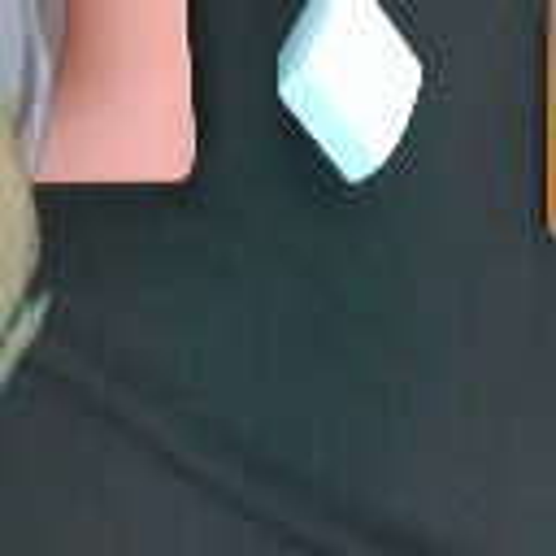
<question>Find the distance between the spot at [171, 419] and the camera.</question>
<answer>36.8 cm</answer>
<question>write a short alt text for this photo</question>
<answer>a few colourful objects sit around the edges of a dark, slightly creased surface.</answer>
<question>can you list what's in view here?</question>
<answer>pale angled block, pink panel, orange edge, grey and tan objects, dark cloth-like surface</answer>
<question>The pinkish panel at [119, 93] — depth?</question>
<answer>27.5 cm</answer>
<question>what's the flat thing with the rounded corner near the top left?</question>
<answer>it's a smooth pinkish panel, though it's not clear what it's for.</answer>
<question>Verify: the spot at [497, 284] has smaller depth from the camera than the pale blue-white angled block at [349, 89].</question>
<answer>no</answer>
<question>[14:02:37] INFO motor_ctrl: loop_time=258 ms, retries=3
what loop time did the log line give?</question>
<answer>258 ms</answer>
